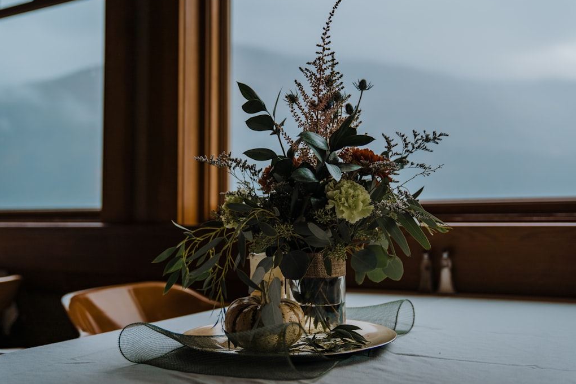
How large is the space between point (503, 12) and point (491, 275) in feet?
3.38

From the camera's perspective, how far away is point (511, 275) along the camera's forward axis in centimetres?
195

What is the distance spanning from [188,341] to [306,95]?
510 mm

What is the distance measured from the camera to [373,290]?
2.11 meters

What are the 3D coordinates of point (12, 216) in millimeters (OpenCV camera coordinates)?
(-1656, 144, 3482)

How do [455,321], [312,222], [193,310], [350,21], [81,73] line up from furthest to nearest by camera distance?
[81,73], [350,21], [193,310], [455,321], [312,222]

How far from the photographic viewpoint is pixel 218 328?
47.8 inches

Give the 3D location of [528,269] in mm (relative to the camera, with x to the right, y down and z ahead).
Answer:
(810, 259, 1925)

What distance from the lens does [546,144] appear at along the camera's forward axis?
2.15 m

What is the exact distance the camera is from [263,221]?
3.43ft

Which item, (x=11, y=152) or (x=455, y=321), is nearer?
(x=455, y=321)

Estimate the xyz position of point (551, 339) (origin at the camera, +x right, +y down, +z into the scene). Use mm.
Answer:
(536, 299, 1163)

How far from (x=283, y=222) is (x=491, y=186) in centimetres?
142

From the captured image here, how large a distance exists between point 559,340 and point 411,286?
3.11 feet

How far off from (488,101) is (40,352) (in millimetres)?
1824

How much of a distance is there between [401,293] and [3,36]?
3.12m

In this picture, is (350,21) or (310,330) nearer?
(310,330)

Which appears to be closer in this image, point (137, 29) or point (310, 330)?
point (310, 330)

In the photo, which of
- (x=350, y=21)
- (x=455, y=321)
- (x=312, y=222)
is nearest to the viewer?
(x=312, y=222)

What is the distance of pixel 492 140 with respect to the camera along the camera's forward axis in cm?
224

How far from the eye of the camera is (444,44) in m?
2.35

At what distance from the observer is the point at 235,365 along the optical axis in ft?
3.04

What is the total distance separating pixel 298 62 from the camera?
8.87 ft
